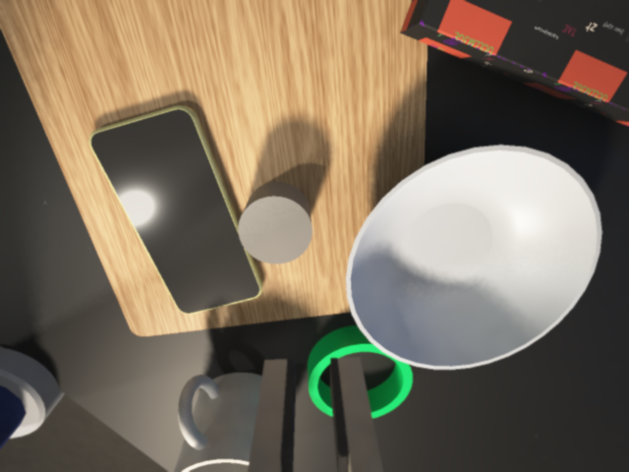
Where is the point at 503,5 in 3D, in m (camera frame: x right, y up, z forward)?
(0.096, 0.117, 0.169)

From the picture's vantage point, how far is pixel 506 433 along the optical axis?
366mm

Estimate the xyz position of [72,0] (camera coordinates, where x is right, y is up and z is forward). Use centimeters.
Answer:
(-13.7, 13.3, 18.8)

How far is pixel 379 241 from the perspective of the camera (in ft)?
0.806

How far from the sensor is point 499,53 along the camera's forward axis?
0.582 ft

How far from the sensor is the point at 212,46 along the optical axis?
7.89 inches

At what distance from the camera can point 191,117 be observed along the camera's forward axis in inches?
8.21

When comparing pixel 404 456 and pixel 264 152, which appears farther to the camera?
pixel 404 456

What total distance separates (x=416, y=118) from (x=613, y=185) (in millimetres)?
166

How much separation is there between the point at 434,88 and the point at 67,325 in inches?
13.44

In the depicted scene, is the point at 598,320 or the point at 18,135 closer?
the point at 18,135

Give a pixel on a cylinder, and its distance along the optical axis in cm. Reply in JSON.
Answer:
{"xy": [276, 223], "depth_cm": 21.2}

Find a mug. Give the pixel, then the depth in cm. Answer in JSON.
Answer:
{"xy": [218, 423], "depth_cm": 26.5}

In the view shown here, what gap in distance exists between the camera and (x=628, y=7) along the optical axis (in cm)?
17.1

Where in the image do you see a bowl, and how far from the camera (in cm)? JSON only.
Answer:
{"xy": [474, 257], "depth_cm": 26.4}

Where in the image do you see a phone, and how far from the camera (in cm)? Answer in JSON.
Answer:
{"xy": [178, 207], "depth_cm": 23.2}

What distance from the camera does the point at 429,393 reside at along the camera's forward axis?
0.335 meters

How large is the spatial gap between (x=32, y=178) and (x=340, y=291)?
237 millimetres

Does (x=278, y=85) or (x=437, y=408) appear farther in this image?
(x=437, y=408)

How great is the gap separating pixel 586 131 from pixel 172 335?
358 millimetres

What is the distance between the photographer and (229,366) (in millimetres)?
308
